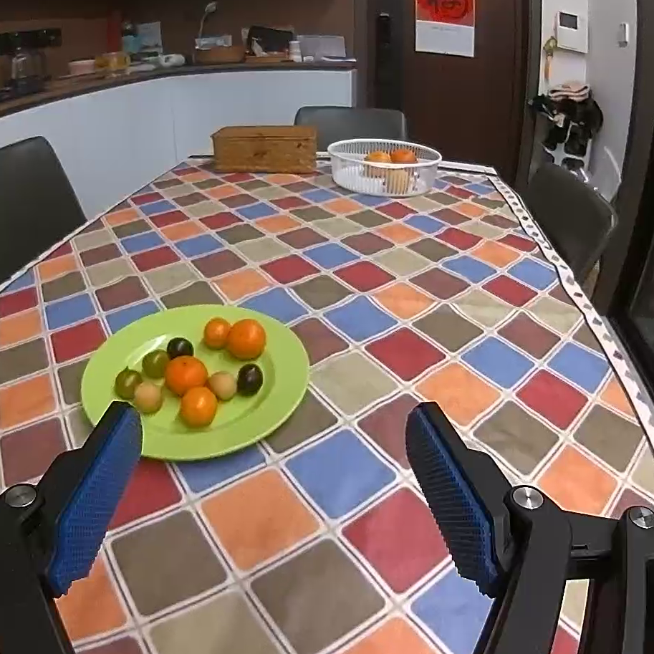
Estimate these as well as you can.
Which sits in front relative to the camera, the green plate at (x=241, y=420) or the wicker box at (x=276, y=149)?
green plate
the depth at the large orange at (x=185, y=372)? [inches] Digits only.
15.3
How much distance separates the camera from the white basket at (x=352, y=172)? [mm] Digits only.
901
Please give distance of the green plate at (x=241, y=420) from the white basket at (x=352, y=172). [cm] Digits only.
67.0
